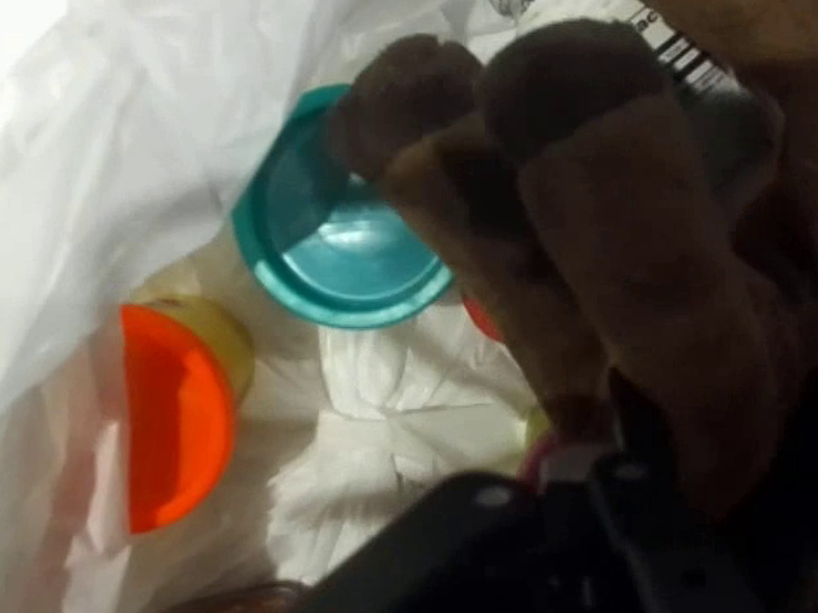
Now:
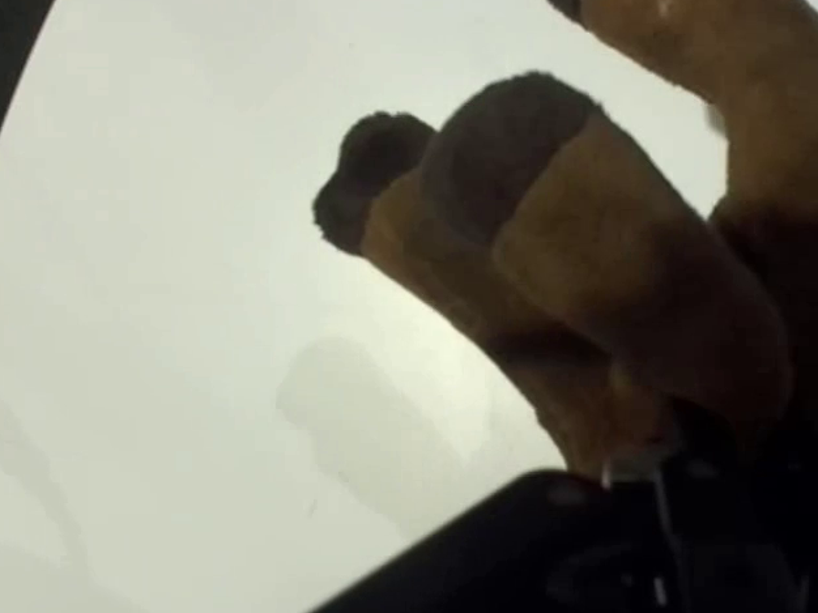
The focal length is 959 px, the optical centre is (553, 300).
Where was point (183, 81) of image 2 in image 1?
out of view
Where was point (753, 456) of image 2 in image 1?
on the gripper
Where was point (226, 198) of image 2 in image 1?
out of view
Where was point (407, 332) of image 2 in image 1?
out of view
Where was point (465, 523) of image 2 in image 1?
on the gripper
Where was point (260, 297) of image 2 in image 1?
out of view
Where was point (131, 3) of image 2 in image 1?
out of view
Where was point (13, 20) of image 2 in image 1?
out of view
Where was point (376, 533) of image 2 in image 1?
out of view
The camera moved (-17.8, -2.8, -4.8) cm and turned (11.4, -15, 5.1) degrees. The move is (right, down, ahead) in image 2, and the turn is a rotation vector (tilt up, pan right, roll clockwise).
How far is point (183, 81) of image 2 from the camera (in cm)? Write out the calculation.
Match in image 1: out of view, so can't triangulate
Depth by eye ≈ 36.8 cm
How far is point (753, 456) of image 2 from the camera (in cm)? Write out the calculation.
Match in image 1: it moves with the camera, so can't triangulate
Depth by eye ≈ 14.5 cm
